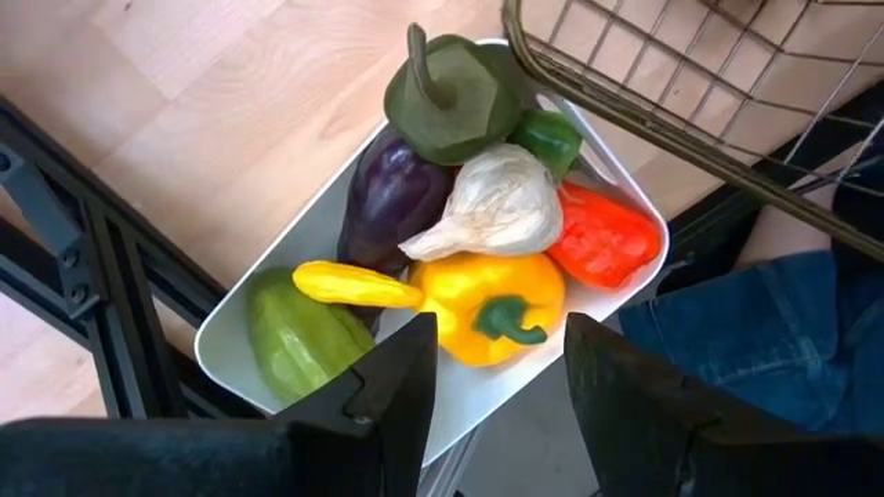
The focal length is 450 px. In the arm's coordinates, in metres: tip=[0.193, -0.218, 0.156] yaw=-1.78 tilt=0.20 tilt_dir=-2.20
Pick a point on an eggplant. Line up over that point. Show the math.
Eggplant: pixel (387, 193)
Where the gripper would land: (430, 209)
Error right in the image ≈ -0.018 m
Error up in the image ≈ 0.006 m
Image right, in the arm's axes = (cos(yaw), sin(yaw)) = (cos(-1.78), sin(-1.78)) = (-0.208, -0.978)
Image up, in the arm's axes = (-sin(yaw), cos(yaw)) = (0.978, -0.208)
Move = error right · image right + error up · image up = -0.018 · (-0.208, -0.978) + 0.006 · (0.978, -0.208) = (0.010, 0.016) m
New position = tip + move = (0.193, -0.218) + (0.010, 0.016) = (0.203, -0.202) m
Distance to move = √(0.010² + 0.016²) = 0.019 m
Lined up before moving (within 0.02 m)? 0.019 < 0.02, so yes
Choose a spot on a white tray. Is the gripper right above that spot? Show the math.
White tray: pixel (249, 362)
Where the gripper would land: (430, 209)
Error right in the image ≈ -0.090 m
Error up in the image ≈ -0.077 m
Image right, in the arm's axes = (cos(yaw), sin(yaw)) = (cos(-1.78), sin(-1.78)) = (-0.208, -0.978)
Image up, in the arm's axes = (-sin(yaw), cos(yaw)) = (0.978, -0.208)
Move = error right · image right + error up · image up = -0.090 · (-0.208, -0.978) + (-0.077) · (0.978, -0.208) = (-0.057, 0.104) m
New position = tip + move = (0.193, -0.218) + (-0.057, 0.104) = (0.136, -0.114) m
Distance to move = √((-0.057)² + 0.104²) = 0.119 m
Lined up (within 0.02 m)? 0.119 ≥ 0.02, so no
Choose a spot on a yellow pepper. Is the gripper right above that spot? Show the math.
Yellow pepper: pixel (492, 307)
Where the gripper would land: (430, 209)
Error right in the image ≈ 0.028 m
Error up in the image ≈ -0.048 m
Image right, in the arm's axes = (cos(yaw), sin(yaw)) = (cos(-1.78), sin(-1.78)) = (-0.208, -0.978)
Image up, in the arm's axes = (-sin(yaw), cos(yaw)) = (0.978, -0.208)
Move = error right · image right + error up · image up = 0.028 · (-0.208, -0.978) + (-0.048) · (0.978, -0.208) = (-0.053, -0.017) m
New position = tip + move = (0.193, -0.218) + (-0.053, -0.017) = (0.140, -0.235) m
Distance to move = √((-0.053)² + (-0.017)²) = 0.056 m
Lined up (within 0.02 m)? 0.056 ≥ 0.02, so no
